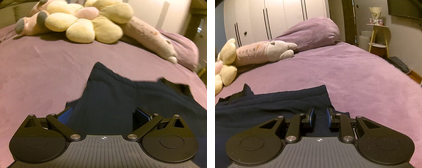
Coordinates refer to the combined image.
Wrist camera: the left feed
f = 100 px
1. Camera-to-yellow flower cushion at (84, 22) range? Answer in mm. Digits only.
409
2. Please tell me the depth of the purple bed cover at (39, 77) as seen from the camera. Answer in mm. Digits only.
204
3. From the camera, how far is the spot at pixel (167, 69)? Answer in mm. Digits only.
418
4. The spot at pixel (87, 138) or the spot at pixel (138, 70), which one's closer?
spot at pixel (87, 138)
